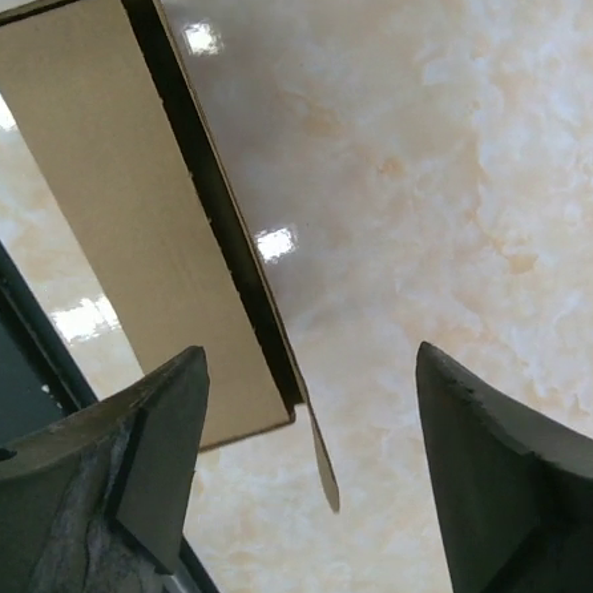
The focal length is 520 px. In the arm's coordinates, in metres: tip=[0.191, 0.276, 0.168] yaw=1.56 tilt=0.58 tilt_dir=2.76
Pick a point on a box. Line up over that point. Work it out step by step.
Box: at (84, 64)
Going straight down, the gripper lands at: (251, 229)
Offset right in the image ≈ -0.061 m
Offset up in the image ≈ 0.078 m
Image right, in the arm's axes = (cos(yaw), sin(yaw)) = (cos(1.56), sin(1.56)) = (0.011, 1.000)
Image up, in the arm's axes = (-sin(yaw), cos(yaw)) = (-1.000, 0.011)
Move = offset right * image right + offset up * image up = -0.061 * (0.011, 1.000) + 0.078 * (-1.000, 0.011) = (-0.079, -0.060) m
Target = tip + move = (0.191, 0.276) + (-0.079, -0.060) = (0.112, 0.216) m
Length of the move = sqrt((-0.079)^2 + (-0.060)^2) = 0.099 m
Lined up before moving (within 0.02 m)? 0.099 >= 0.02, so no
